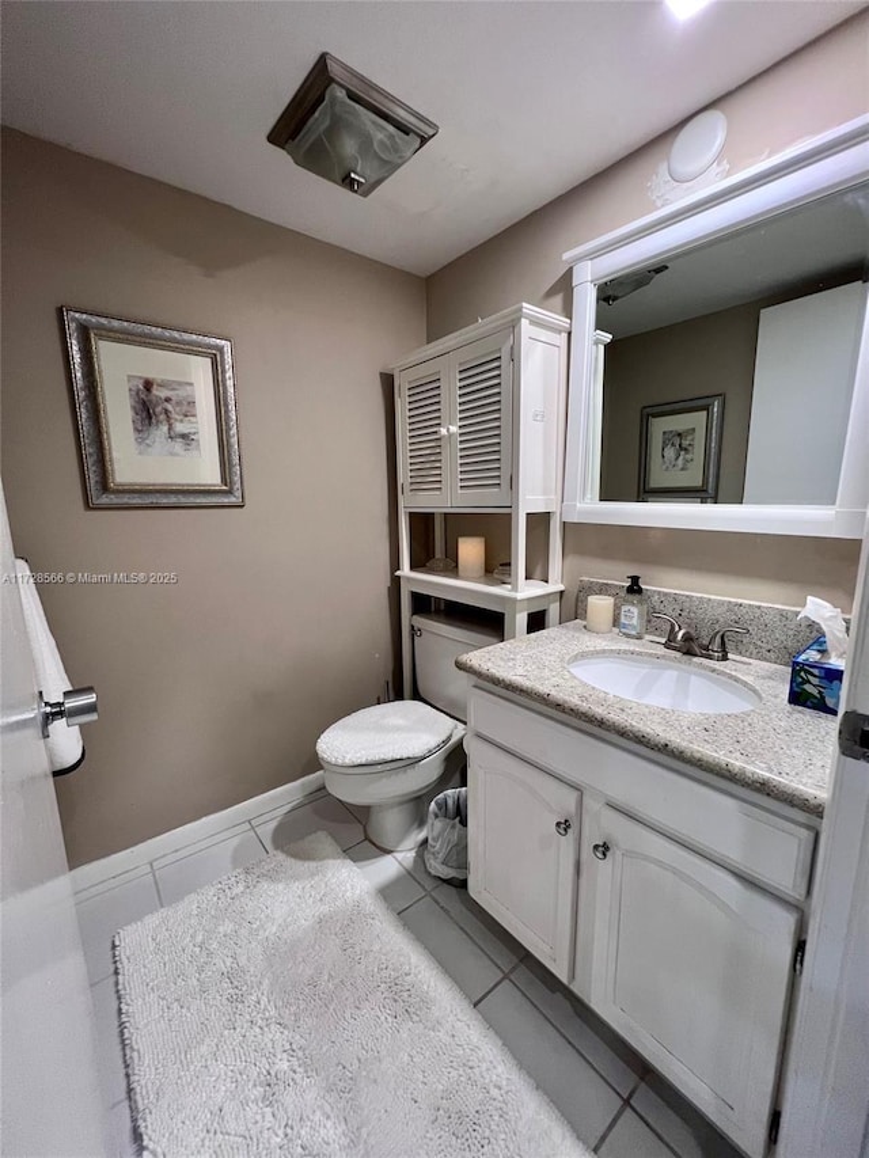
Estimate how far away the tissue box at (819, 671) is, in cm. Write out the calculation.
Endpoints: (820, 635), (820, 713)
Real span ≈ 15.3 cm
Span in pixels = 713 - 635 = 78 px
Focal length ≈ 460 px
Distance from the camera = focal length * real span / span in pixels = 460 * 15.3 / 78 = 90.2 cm
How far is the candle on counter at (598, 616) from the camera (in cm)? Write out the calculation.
Endpoints: (600, 594), (600, 633)
Real span ≈ 11.9 cm
Span in pixels = 633 - 594 = 39 px
Distance from the camera = focal length * real span / span in pixels = 460 * 11.9 / 39 = 140.4 cm
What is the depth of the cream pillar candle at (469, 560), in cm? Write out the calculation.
Endpoints: (471, 536), (471, 579)
Real span ≈ 16.8 cm
Span in pixels = 579 - 536 = 43 px
Distance from the camera = focal length * real span / span in pixels = 460 * 16.8 / 43 = 179.7 cm
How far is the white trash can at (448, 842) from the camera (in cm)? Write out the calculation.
Endpoints: (449, 789), (449, 883)
Real span ≈ 30.1 cm
Span in pixels = 883 - 789 = 94 px
Distance from the camera = focal length * real span / span in pixels = 460 * 30.1 / 94 = 147.3 cm
